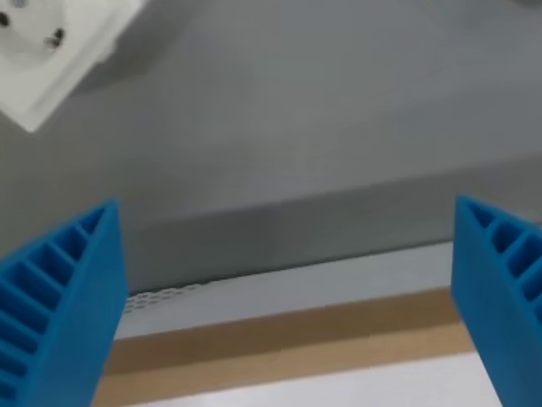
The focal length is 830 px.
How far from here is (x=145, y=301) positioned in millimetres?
351

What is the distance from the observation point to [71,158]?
0.337 metres

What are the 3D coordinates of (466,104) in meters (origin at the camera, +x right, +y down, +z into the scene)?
(0.076, -0.038, 0.325)

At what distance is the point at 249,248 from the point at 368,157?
0.064 m

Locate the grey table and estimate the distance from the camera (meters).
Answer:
(364, 97), 0.324 meters

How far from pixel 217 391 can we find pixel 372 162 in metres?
0.108

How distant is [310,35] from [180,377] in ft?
0.446

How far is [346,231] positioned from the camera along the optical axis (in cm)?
34.8

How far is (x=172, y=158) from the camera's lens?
13.23 inches

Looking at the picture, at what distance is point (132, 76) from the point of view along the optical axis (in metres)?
0.323

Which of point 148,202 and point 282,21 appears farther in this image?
point 148,202

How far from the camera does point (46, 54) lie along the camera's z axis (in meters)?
0.272

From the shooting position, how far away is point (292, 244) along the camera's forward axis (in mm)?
351

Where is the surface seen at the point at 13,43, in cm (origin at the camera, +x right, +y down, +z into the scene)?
(-8.5, -5.3, 27.9)

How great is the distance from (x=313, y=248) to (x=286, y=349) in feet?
0.203

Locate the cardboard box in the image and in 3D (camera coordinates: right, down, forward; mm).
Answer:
(295,332), at (9, 48, 309)

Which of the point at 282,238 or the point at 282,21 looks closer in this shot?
the point at 282,21

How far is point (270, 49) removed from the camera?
0.317m
